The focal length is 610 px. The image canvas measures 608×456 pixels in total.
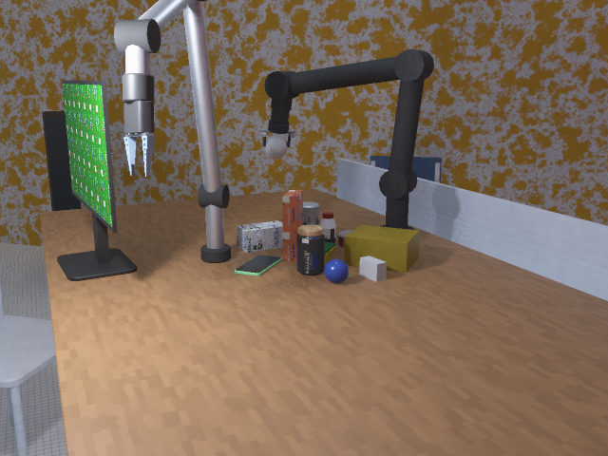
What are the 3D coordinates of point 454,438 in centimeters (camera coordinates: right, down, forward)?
(20.1, 28.1, 83.0)

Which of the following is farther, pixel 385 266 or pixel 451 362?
pixel 385 266

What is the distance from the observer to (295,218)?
1567 millimetres

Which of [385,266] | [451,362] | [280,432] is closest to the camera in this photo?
[280,432]

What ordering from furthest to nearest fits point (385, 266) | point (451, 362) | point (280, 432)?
point (385, 266) > point (451, 362) > point (280, 432)

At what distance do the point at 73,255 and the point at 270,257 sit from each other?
1.743 ft

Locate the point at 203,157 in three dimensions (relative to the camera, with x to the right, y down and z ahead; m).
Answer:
(-0.249, -0.176, 1.501)

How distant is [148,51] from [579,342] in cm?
94.5

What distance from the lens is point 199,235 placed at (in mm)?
1852

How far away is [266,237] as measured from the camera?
5.535 ft

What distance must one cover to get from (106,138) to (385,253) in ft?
2.337

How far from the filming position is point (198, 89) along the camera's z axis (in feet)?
4.679

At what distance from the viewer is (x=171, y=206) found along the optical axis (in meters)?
2.254

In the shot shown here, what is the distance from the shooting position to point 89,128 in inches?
54.60

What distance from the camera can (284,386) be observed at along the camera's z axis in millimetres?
958

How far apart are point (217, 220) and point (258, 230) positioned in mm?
150

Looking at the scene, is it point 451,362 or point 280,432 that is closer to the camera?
point 280,432

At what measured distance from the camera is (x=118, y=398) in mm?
912

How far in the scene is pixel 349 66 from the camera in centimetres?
172.5

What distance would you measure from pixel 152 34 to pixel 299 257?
2.062 feet

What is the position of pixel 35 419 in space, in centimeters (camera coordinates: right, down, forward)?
(-108.5, 77.5, 240.3)

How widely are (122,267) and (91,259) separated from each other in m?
0.118
